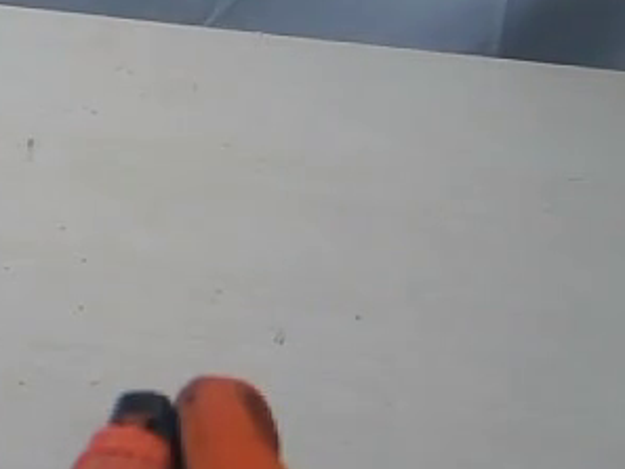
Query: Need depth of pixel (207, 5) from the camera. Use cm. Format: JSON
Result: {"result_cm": 77.1}
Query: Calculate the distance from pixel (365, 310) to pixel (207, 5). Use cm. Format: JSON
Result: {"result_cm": 39.4}
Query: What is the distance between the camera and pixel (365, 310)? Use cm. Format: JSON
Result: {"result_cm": 45.0}
